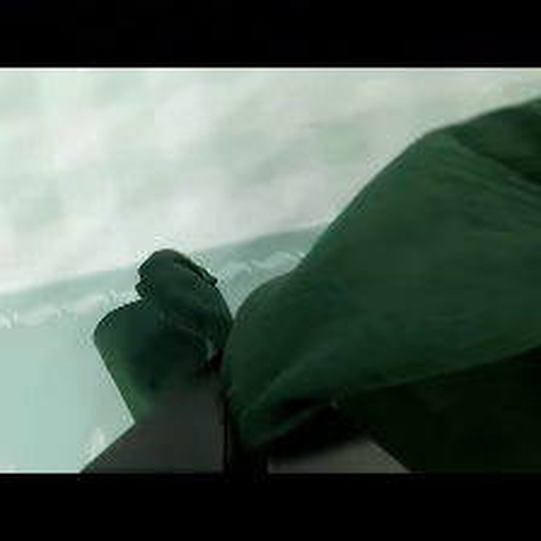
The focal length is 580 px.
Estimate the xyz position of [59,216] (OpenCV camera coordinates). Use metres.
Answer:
(-0.139, -0.046, 0.417)

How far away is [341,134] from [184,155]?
0.399ft

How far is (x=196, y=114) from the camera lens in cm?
43.5

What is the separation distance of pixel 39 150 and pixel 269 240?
0.586 ft

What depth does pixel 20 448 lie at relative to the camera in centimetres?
40.0

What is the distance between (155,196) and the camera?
0.426 metres

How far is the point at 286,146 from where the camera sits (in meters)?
0.441

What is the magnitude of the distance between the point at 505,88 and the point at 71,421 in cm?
42.0

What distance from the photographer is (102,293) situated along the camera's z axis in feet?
1.362

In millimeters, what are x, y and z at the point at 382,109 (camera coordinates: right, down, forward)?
(102, -133, 452)

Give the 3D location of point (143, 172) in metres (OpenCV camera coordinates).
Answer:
(-0.080, -0.079, 0.426)

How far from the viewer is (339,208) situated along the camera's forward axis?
0.440 m

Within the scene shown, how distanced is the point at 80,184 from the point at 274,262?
0.151m

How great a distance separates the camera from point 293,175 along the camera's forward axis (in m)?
0.439

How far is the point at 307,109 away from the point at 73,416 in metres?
0.284

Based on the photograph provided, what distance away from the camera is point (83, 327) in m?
0.412

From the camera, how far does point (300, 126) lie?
0.443 m

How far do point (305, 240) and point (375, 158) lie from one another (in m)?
0.086
